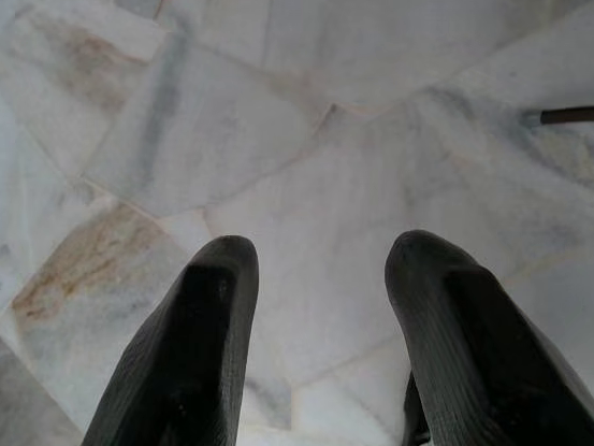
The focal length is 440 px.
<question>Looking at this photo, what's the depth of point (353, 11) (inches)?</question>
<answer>Roughly 32 in.</answer>
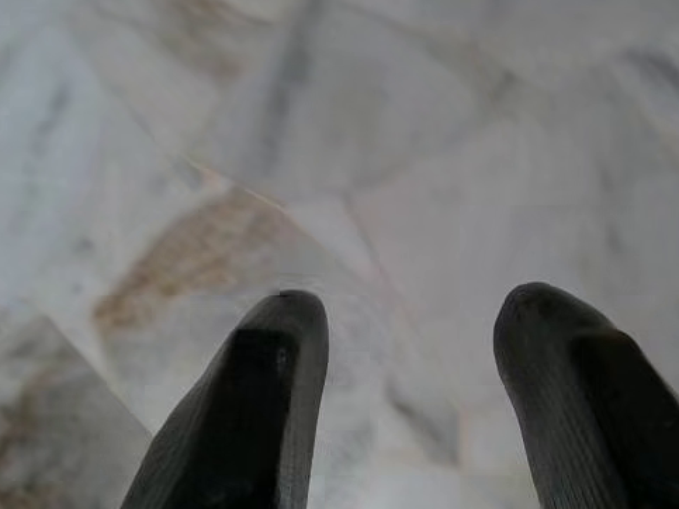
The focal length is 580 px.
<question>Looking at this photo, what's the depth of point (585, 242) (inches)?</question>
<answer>Roughly 29 in.</answer>
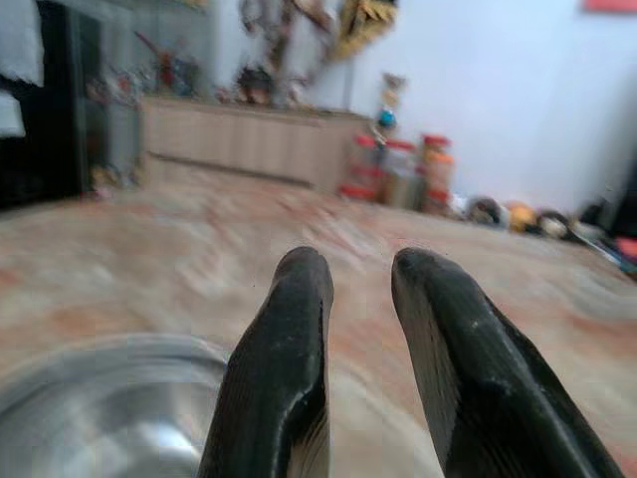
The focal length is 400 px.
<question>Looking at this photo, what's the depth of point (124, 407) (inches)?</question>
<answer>Roughly 8 in.</answer>
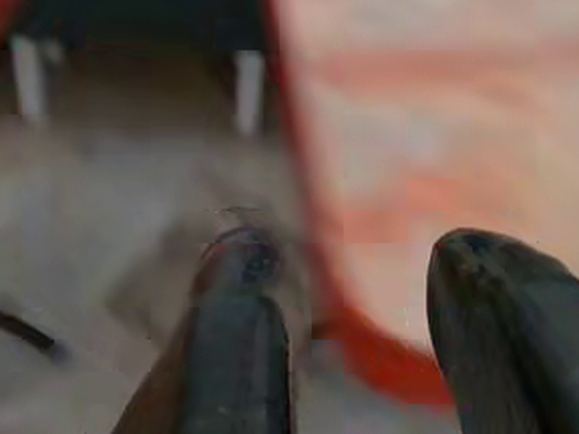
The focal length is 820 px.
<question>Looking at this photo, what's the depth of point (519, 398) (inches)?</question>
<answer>Roughly 3 in.</answer>
